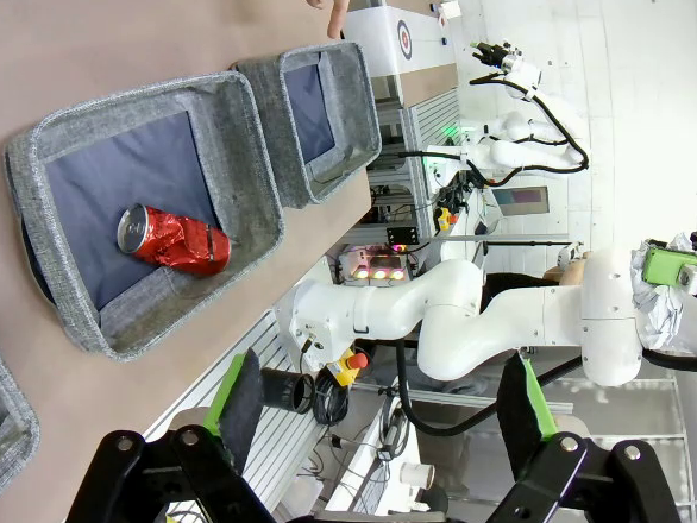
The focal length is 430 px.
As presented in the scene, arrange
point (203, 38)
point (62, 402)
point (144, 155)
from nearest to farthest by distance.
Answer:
point (62, 402) → point (144, 155) → point (203, 38)

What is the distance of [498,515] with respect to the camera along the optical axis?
3.06 inches

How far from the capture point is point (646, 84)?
2.107 metres

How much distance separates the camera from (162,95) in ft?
1.553

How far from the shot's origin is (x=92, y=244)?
1.372 feet

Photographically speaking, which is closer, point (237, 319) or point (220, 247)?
point (220, 247)

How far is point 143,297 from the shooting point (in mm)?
472

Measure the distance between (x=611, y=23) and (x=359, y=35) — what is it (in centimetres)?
181.7

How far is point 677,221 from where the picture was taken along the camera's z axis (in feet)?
7.895

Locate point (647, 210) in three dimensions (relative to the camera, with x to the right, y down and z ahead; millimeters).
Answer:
(2065, -348, 2472)

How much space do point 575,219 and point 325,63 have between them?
2.516m

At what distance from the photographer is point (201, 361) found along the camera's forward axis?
585 mm

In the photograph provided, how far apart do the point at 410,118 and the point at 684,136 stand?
2084 mm

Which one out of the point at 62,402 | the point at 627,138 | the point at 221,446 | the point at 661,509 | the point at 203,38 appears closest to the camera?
the point at 661,509

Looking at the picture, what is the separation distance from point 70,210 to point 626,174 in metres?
2.993

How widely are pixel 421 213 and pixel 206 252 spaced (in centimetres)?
130.3

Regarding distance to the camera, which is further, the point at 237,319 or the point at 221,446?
the point at 237,319

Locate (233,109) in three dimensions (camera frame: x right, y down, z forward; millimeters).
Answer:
(-145, -191, 509)

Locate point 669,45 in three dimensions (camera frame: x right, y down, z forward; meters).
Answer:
(2.015, -1.356, 1.925)

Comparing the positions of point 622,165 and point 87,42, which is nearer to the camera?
point 87,42

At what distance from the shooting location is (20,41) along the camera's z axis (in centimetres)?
31.2

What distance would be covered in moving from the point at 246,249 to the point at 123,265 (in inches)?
6.46

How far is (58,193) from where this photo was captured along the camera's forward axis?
0.375 metres
